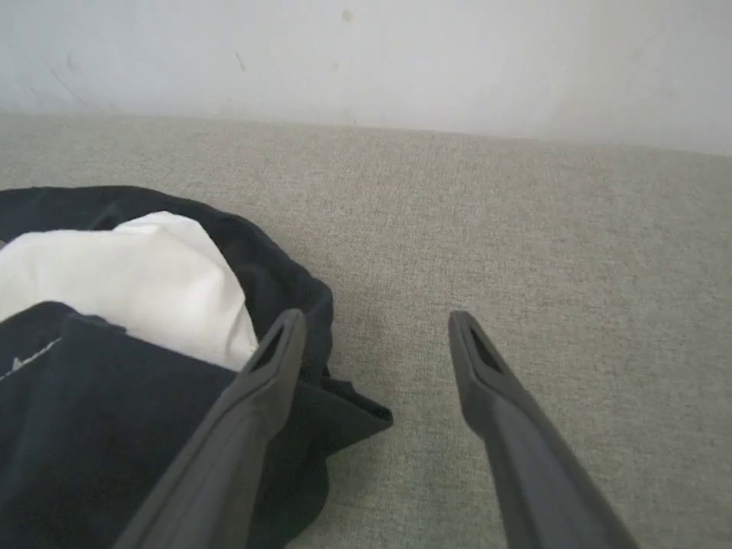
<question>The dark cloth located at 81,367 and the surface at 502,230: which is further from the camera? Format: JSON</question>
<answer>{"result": "surface at 502,230"}</answer>
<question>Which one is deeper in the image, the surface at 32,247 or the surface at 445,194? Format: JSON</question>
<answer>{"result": "surface at 445,194"}</answer>
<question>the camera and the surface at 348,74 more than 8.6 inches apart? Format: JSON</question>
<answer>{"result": true}</answer>
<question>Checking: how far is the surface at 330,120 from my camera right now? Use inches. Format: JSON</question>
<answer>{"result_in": 17.6}</answer>
